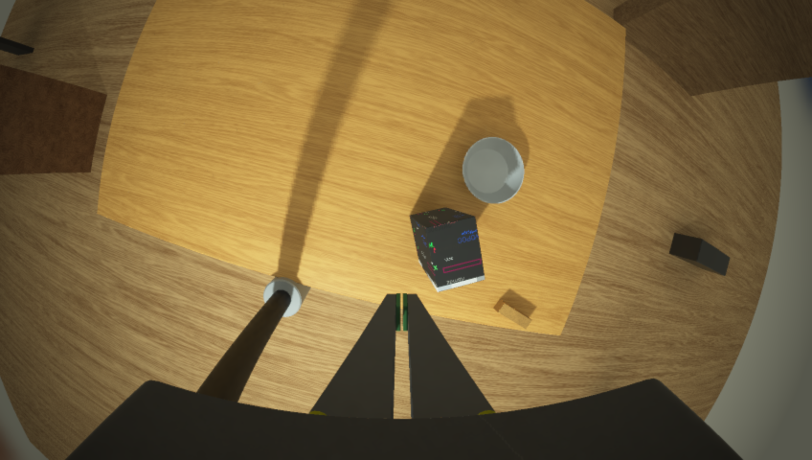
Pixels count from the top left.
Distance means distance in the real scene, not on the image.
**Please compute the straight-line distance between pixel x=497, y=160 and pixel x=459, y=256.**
roughly 29.2 centimeters

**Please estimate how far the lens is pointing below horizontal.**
roughly 80 deg

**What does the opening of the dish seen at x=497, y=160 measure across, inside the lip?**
roughly 13.7 centimeters

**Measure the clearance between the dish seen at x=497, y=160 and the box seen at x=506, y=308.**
roughly 23.4 centimeters

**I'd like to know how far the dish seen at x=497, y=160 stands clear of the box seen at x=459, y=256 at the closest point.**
roughly 5.5 centimeters

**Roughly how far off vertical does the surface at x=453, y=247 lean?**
roughly 90 deg

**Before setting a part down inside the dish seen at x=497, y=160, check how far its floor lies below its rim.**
roughly 3.9 centimeters

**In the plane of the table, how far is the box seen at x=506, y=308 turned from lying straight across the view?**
roughly 34 deg

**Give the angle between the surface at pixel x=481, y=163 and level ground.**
roughly 0 deg

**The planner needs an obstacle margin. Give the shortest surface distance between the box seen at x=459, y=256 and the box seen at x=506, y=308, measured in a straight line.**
roughly 16.6 centimeters

